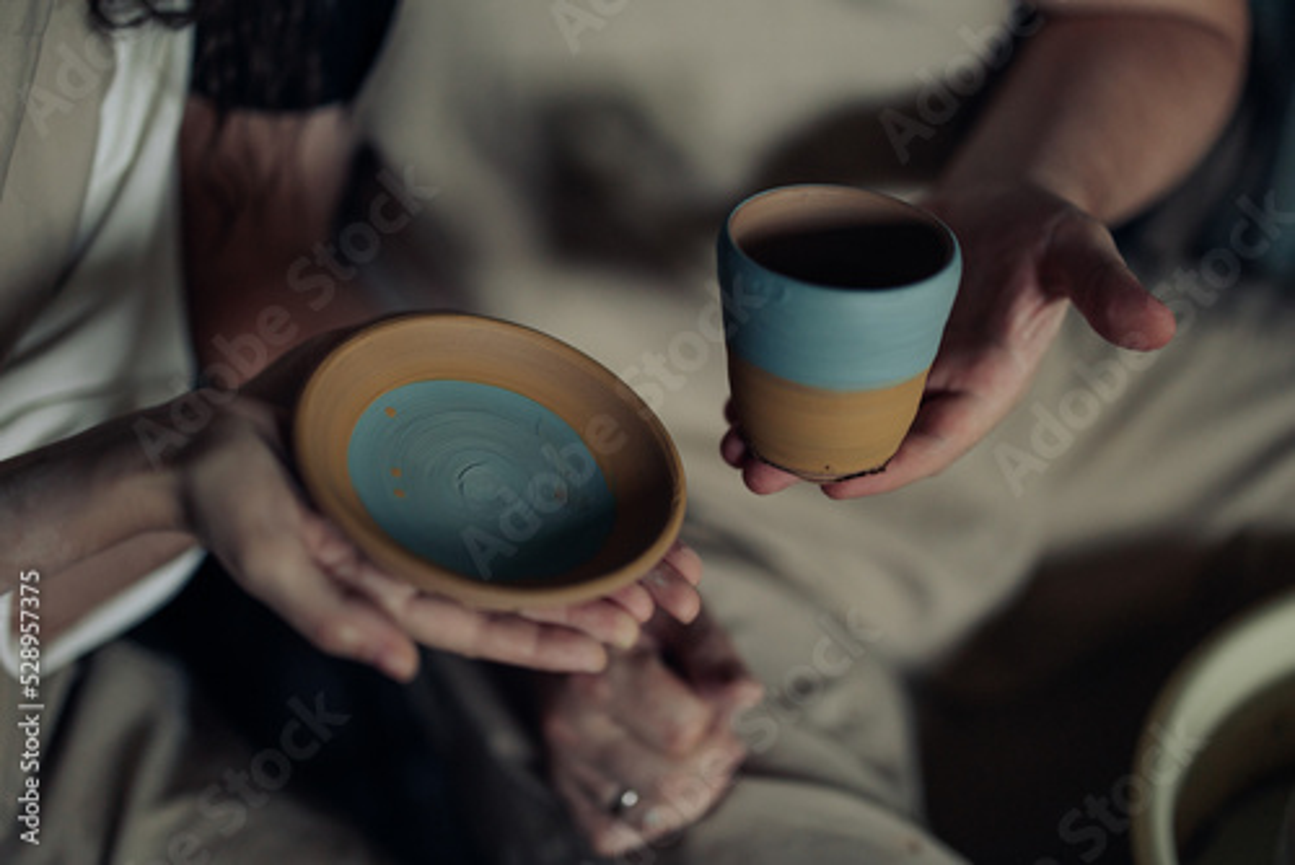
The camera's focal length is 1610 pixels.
closer: the surface at x=73, y=612 or the surface at x=1272, y=229: the surface at x=73, y=612
the ceramic cup @ x=832, y=322/the surface at x=850, y=568 farther from lens: the surface at x=850, y=568
the handmade ceramic bowl @ x=490, y=459 z distance from camera: 22.4 inches
the surface at x=283, y=322 z distance from camera: 25.5 inches
Distance (the handmade ceramic bowl @ x=490, y=459, the ceramic cup @ x=832, y=322): 5.2 inches
